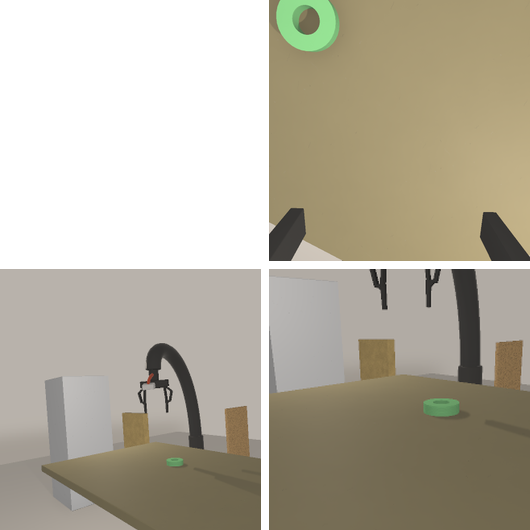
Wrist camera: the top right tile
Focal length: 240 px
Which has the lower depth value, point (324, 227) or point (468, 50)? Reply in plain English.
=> Point (468, 50) is the nearer one.
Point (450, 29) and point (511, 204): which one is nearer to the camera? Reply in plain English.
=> Point (450, 29) is closest.
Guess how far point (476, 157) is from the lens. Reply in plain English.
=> It's roughly 0.343 m from the lens.
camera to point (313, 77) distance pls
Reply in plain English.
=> Point (313, 77) sits about 0.311 m away.
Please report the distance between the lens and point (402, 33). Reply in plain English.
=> 0.297 m or so.
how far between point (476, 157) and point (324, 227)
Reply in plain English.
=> It comes to 0.257 m.
